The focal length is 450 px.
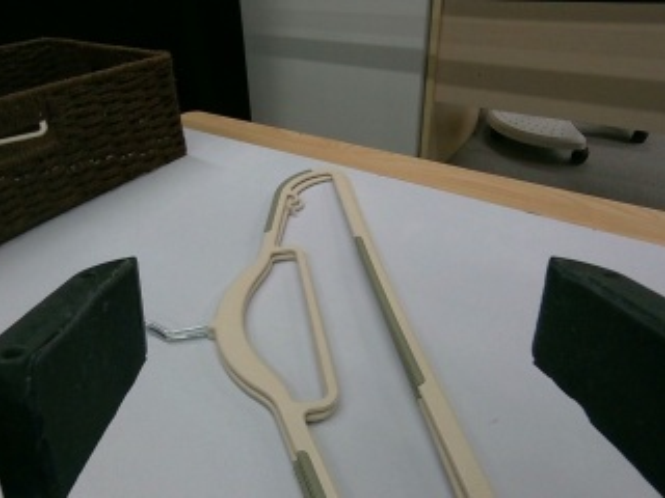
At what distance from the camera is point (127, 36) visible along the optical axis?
1.181 meters

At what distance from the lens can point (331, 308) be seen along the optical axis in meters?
0.322

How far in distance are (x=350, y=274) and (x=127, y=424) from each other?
0.184 m

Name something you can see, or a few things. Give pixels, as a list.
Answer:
- beige hanger (275, 343)

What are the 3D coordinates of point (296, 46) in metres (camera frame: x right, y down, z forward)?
(-0.130, -0.713, 1.578)

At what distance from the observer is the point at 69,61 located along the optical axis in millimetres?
578

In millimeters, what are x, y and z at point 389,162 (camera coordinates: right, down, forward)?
(68, -104, 550)

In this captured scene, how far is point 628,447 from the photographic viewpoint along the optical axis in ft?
0.259

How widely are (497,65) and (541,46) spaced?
4.83 inches

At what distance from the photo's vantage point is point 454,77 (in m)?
1.450

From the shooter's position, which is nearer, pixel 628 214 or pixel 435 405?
pixel 435 405

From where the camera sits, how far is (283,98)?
1.718m

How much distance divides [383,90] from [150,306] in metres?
1.381

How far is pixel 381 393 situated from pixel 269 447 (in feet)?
0.232

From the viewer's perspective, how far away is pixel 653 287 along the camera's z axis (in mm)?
332

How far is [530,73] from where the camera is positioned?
133.1cm

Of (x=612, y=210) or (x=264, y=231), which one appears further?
(x=612, y=210)

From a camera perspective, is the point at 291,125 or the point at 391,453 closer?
the point at 391,453
